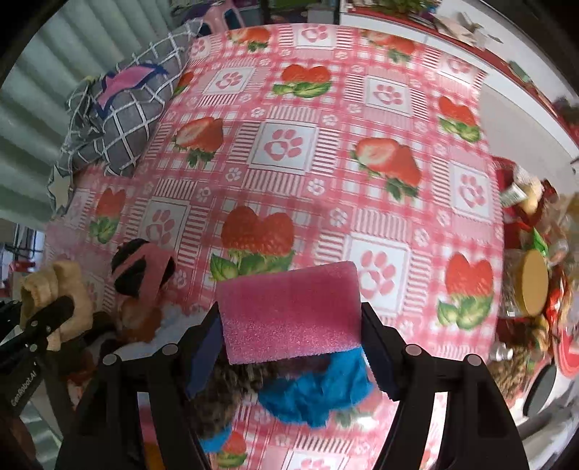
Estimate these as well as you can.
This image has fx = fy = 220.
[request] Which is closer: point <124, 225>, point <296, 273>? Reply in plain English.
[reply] Between point <296, 273> and point <124, 225>, the nearer to the camera turns out to be point <296, 273>.
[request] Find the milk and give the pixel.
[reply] I can't tell, because I don't see any milk.
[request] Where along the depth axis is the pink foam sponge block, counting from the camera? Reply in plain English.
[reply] The pink foam sponge block is at a depth of 10.2 centimetres.
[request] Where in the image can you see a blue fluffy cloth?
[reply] <318, 392>
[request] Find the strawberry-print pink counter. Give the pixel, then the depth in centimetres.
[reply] <326, 174>, 23.0 centimetres
